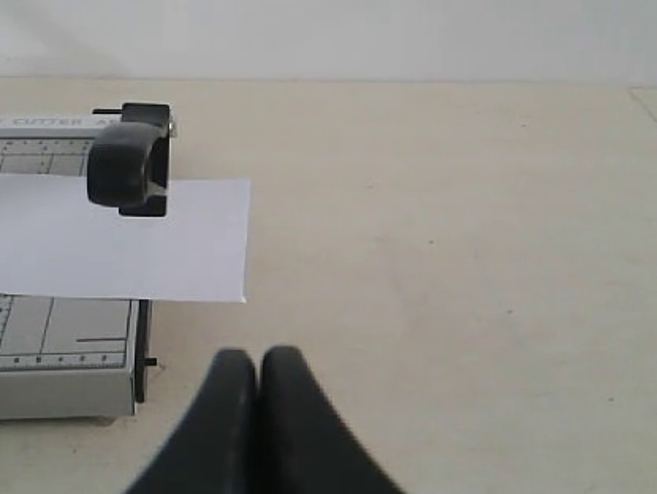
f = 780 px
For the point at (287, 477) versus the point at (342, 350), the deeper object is the point at (342, 350).
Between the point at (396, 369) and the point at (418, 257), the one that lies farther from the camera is the point at (418, 257).
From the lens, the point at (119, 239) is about 0.436 m away.
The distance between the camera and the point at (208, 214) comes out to 0.507 m.
